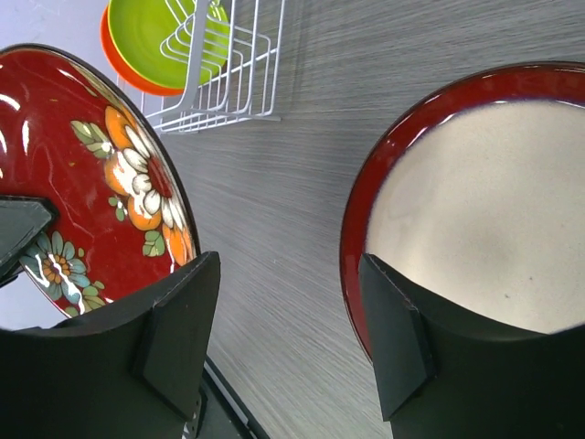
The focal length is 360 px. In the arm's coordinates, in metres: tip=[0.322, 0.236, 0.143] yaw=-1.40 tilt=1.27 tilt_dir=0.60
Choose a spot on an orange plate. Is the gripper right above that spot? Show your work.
Orange plate: pixel (131, 77)
Spot straight below the gripper: (440, 270)
Error right in the image: about -0.361 m
Error up in the image: about 0.264 m
Image right, in the arm's axes = (cos(yaw), sin(yaw)) = (cos(-1.40), sin(-1.40)) = (0.170, -0.985)
Image up, in the arm's axes = (-sin(yaw), cos(yaw)) = (0.985, 0.170)
Move = error right * image right + error up * image up = -0.361 * (0.170, -0.985) + 0.264 * (0.985, 0.170) = (0.199, 0.400) m
Goal = tip + move = (0.322, 0.236) + (0.199, 0.400) = (0.521, 0.636) m
Distance to move = sqrt(0.199^2 + 0.400^2) = 0.447 m
Lined up (within 0.02 m)? 0.447 >= 0.02, so no
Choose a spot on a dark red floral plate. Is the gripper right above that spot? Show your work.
Dark red floral plate: pixel (79, 148)
Spot straight below the gripper: (440, 270)
Error right in the image: about -0.067 m
Error up in the image: about 0.053 m
Image right, in the arm's axes = (cos(yaw), sin(yaw)) = (cos(-1.40), sin(-1.40)) = (0.170, -0.985)
Image up, in the arm's axes = (-sin(yaw), cos(yaw)) = (0.985, 0.170)
Move = error right * image right + error up * image up = -0.067 * (0.170, -0.985) + 0.053 * (0.985, 0.170) = (0.041, 0.075) m
Goal = tip + move = (0.322, 0.236) + (0.041, 0.075) = (0.363, 0.311) m
Distance to move = sqrt(0.041^2 + 0.075^2) = 0.085 m
Lined up (within 0.02 m)? 0.085 >= 0.02, so no
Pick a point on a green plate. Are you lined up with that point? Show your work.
Green plate: pixel (141, 23)
Spot straight below the gripper: (440, 270)
Error right in the image: about -0.306 m
Error up in the image: about 0.309 m
Image right, in the arm's axes = (cos(yaw), sin(yaw)) = (cos(-1.40), sin(-1.40)) = (0.170, -0.985)
Image up, in the arm's axes = (-sin(yaw), cos(yaw)) = (0.985, 0.170)
Move = error right * image right + error up * image up = -0.306 * (0.170, -0.985) + 0.309 * (0.985, 0.170) = (0.252, 0.354) m
Goal = tip + move = (0.322, 0.236) + (0.252, 0.354) = (0.574, 0.590) m
Distance to move = sqrt(0.252^2 + 0.354^2) = 0.435 m
Lined up (within 0.02 m)? 0.435 >= 0.02, so no
